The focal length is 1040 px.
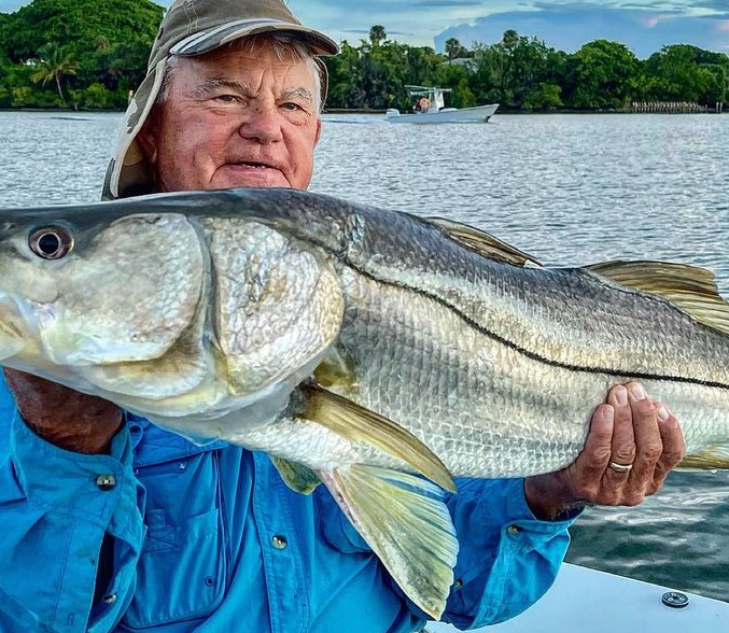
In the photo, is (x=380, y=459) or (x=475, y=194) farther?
(x=475, y=194)

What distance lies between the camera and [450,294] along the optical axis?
8.27 feet

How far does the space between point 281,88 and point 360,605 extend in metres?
1.72

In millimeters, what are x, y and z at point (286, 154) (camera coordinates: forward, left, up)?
(3532, 264, 552)

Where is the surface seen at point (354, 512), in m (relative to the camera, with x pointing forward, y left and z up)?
(2.32, 0.02, -0.43)

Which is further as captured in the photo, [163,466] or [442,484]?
[163,466]

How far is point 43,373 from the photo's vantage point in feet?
6.81

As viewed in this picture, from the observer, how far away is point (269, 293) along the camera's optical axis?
7.22 feet

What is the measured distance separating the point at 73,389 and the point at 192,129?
1.51 m

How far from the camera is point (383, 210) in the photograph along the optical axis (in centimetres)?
247

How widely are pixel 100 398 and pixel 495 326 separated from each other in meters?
0.95

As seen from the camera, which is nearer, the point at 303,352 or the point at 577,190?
the point at 303,352

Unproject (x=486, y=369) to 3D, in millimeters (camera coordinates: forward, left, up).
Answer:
(2539, -297, -129)

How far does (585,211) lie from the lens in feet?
96.1

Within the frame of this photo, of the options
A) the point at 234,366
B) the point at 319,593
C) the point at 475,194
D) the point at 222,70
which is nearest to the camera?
the point at 234,366

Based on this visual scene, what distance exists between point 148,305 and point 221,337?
16 cm

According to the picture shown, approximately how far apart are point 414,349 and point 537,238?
21.8 meters

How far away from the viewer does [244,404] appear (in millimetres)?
2195

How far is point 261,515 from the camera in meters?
2.75

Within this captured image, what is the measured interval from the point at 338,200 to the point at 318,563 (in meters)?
0.98

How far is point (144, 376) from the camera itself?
2.10 metres

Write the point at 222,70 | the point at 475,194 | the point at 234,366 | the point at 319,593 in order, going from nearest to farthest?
the point at 234,366 → the point at 319,593 → the point at 222,70 → the point at 475,194

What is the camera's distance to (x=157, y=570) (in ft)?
8.76
